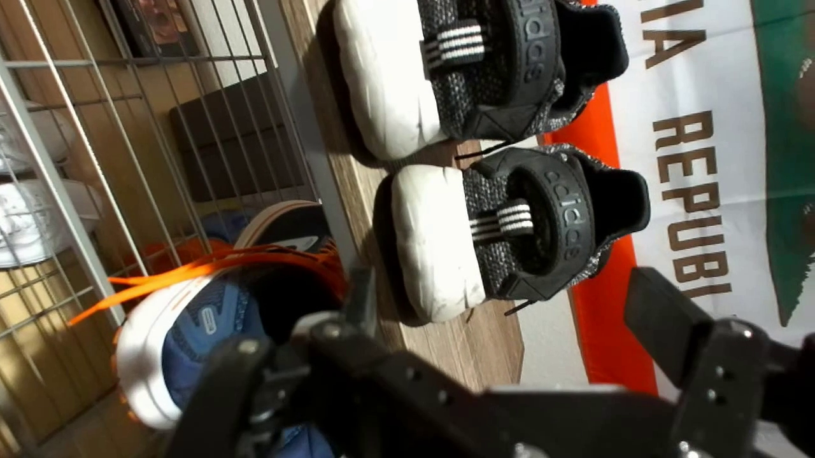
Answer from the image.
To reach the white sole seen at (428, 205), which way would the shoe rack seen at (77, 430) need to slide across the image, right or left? Right
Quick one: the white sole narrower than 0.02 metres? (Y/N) N
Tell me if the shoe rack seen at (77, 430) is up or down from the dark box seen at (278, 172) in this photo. Down
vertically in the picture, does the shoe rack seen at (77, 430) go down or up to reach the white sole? Up
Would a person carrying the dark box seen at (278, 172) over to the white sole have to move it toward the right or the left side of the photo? Right
